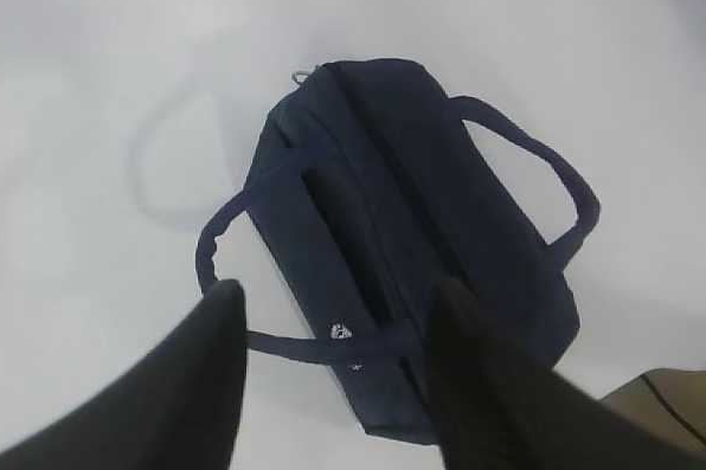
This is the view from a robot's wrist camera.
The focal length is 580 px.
### The gripper tips — how far from the bag at (410, 223)? In centimetres, please.
Looks like 15.7 centimetres.

